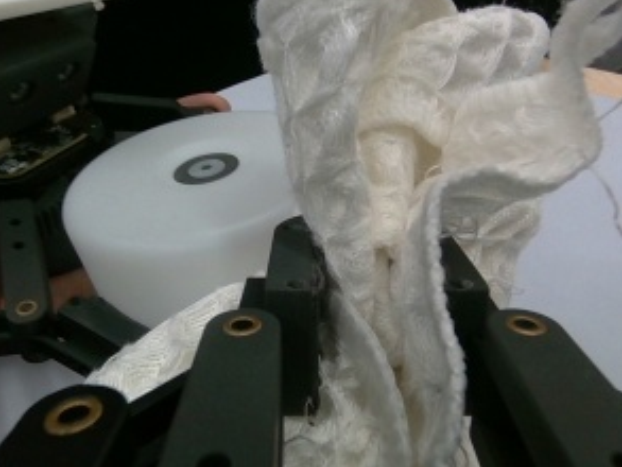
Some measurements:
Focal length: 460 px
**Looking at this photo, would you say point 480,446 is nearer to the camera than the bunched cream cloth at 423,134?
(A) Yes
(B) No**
(A) Yes

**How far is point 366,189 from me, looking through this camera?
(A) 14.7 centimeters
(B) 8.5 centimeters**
(B) 8.5 centimeters

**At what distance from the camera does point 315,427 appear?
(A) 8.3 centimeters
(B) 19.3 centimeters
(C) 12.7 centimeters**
(A) 8.3 centimeters

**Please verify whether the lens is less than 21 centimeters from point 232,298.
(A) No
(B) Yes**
(B) Yes

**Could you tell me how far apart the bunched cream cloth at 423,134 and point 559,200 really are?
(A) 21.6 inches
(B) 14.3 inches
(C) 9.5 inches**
(C) 9.5 inches

